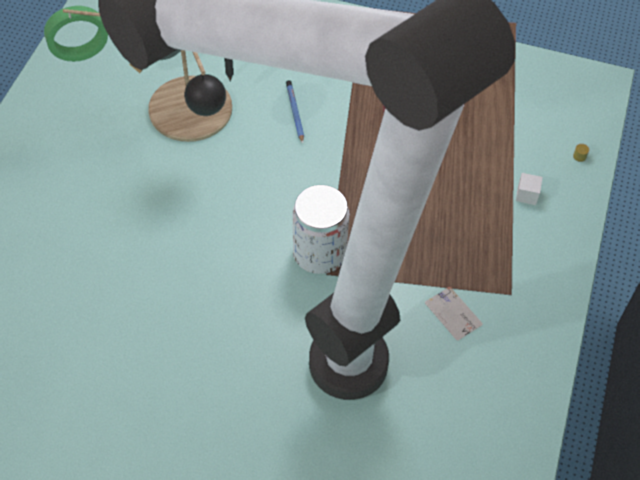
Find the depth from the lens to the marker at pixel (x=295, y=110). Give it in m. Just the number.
1.87

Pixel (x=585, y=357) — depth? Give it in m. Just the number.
2.63

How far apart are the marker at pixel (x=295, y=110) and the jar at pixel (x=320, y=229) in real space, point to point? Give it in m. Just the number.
0.37

